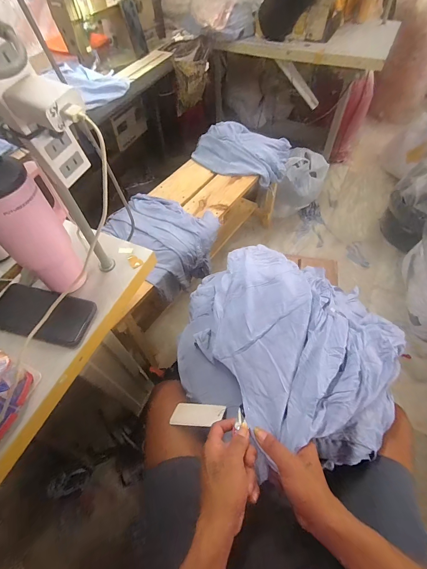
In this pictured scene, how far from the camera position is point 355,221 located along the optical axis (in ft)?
5.34

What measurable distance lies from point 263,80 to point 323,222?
878 millimetres

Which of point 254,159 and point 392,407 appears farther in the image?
point 254,159

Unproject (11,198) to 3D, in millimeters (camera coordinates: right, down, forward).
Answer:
(-245, -104, 339)

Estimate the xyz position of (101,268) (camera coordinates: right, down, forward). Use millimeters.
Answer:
(-208, -29, 517)

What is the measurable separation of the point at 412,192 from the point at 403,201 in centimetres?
5.7

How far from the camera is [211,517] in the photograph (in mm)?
338

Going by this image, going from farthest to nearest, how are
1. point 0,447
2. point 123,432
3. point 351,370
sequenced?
point 123,432 → point 351,370 → point 0,447

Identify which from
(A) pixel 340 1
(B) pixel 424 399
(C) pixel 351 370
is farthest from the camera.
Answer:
(A) pixel 340 1

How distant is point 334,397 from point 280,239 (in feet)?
3.81

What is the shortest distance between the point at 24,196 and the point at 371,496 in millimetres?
752

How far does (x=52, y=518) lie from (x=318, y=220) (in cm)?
170.6

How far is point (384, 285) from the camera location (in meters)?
1.34

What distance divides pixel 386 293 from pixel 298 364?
3.447ft

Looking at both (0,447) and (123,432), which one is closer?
(0,447)

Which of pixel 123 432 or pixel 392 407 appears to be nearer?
pixel 392 407

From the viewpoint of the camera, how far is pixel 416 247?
127.0cm

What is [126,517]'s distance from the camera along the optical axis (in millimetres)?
903

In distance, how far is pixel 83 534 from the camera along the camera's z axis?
86.0cm

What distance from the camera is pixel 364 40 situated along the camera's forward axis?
4.384 feet

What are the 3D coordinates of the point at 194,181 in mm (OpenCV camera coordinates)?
(-76, -403, 1096)

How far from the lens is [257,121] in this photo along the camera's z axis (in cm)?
175.1

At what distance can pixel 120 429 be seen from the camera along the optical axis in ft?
3.19
